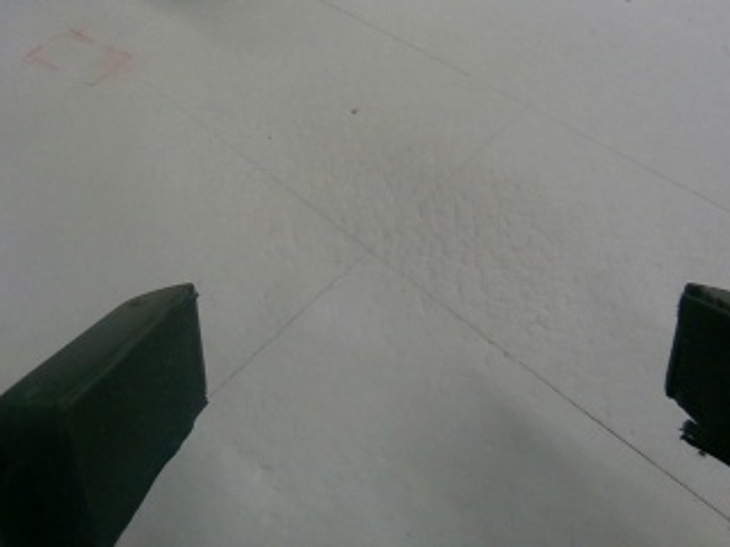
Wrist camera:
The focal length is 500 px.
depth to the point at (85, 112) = 20.8 cm
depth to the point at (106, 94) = 21.3 cm
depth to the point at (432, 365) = 14.3 cm
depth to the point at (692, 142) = 18.2 cm
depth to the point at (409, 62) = 21.4 cm
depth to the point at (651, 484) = 12.3 cm
